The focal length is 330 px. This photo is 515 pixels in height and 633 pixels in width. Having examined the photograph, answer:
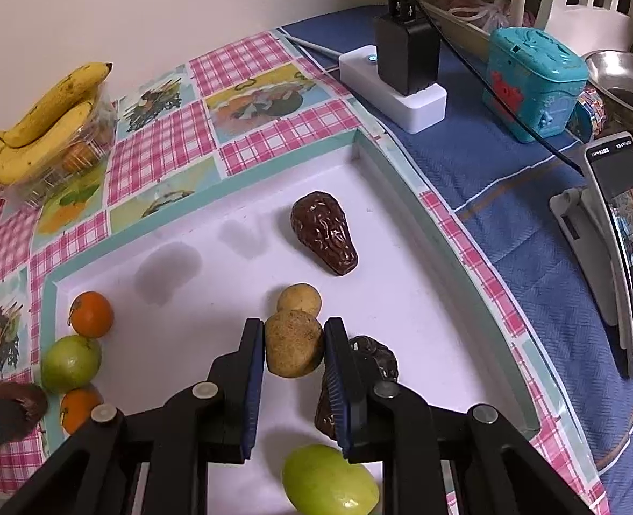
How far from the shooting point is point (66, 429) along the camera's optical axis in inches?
6.17

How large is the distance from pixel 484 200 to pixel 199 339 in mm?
227

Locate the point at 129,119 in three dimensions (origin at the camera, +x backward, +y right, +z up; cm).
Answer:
(-36.2, -24.8, 18.4)

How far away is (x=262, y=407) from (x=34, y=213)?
0.38m

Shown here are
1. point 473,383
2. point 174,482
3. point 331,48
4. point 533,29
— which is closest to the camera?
point 174,482

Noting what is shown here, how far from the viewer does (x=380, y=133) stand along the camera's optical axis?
0.26 metres

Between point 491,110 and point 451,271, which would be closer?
point 451,271

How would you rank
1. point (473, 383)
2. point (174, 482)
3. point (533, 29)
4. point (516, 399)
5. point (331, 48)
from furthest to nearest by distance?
1. point (331, 48)
2. point (533, 29)
3. point (473, 383)
4. point (516, 399)
5. point (174, 482)

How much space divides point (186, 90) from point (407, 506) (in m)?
0.45

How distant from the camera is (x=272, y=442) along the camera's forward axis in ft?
0.56

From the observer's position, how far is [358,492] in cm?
12.3

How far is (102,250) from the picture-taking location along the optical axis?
0.747 ft

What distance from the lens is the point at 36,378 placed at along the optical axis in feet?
0.67

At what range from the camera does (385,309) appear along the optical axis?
7.78 inches

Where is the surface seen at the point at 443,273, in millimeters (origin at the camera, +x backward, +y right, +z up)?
(-195, 79, -10)

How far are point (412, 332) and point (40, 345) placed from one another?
276mm

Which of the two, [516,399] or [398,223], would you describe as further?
[398,223]

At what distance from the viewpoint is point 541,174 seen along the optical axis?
226mm

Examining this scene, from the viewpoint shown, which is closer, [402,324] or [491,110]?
[402,324]

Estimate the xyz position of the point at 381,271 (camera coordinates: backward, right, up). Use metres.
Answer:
(-0.210, 0.042, -0.009)

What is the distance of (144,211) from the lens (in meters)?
0.26

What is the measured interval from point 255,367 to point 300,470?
75mm

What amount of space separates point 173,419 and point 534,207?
0.853 ft
